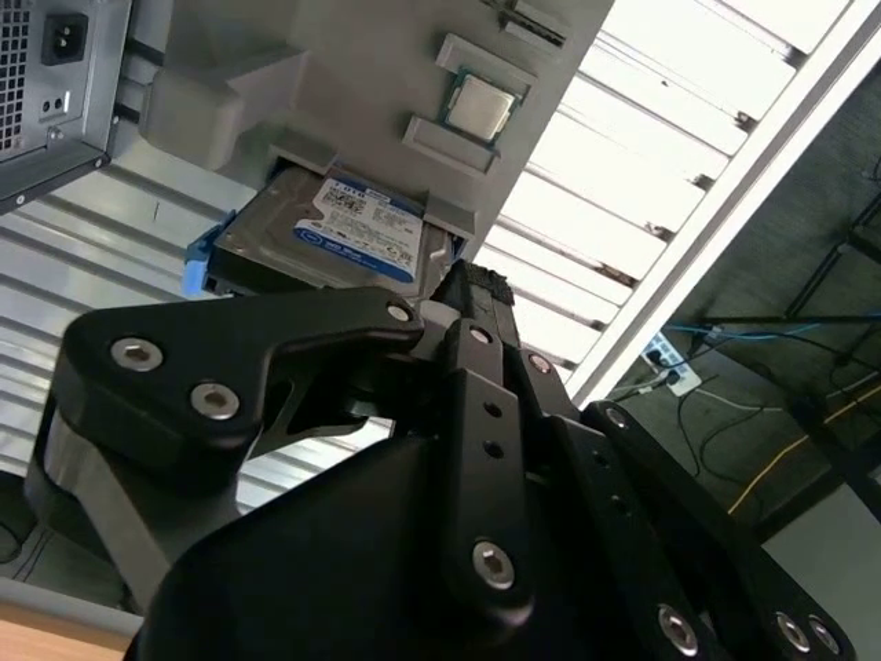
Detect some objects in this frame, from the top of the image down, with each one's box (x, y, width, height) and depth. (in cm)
1. hard drive: [206, 165, 251, 137]; 26.5 cm
2. blue plastic clip: [182, 211, 55, 85]; 20.9 cm
3. white power strip: [641, 333, 61, 64]; 139.1 cm

